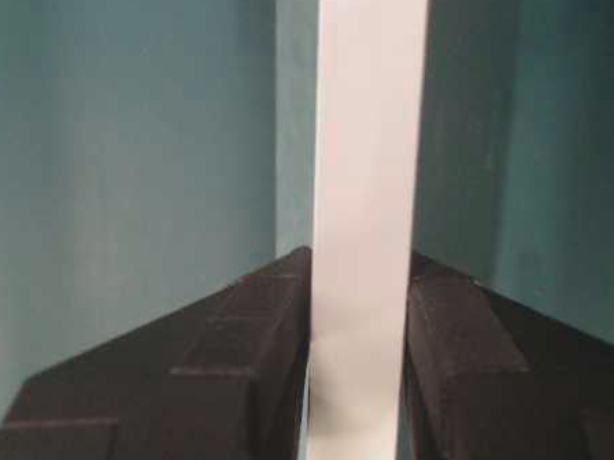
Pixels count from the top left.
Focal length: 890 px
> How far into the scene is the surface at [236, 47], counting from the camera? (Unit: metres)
0.213 m
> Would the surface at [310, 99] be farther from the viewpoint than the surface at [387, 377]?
yes
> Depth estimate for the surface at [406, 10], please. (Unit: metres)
0.123 m
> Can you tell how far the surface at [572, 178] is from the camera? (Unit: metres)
0.220 m
